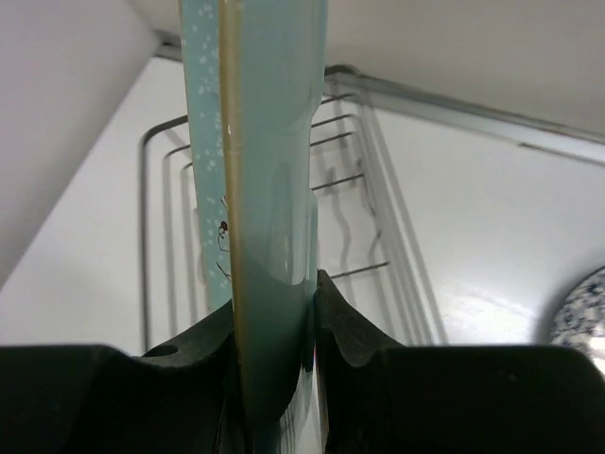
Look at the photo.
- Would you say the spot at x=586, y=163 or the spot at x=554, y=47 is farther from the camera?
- Looking at the spot at x=586, y=163 and the spot at x=554, y=47, the one further back is the spot at x=586, y=163.
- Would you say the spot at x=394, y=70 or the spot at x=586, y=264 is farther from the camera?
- Looking at the spot at x=394, y=70 and the spot at x=586, y=264, the one further back is the spot at x=394, y=70.
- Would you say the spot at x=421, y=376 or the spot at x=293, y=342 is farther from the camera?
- Looking at the spot at x=421, y=376 and the spot at x=293, y=342, the one further back is the spot at x=293, y=342.
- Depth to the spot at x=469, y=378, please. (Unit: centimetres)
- Seen from the camera, the spot at x=469, y=378 lies at a depth of 3.2 centimetres.
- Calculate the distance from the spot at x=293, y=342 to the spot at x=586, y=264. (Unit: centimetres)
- The estimated distance from the spot at x=586, y=264 to the spot at x=293, y=342 is 40.0 centimetres.
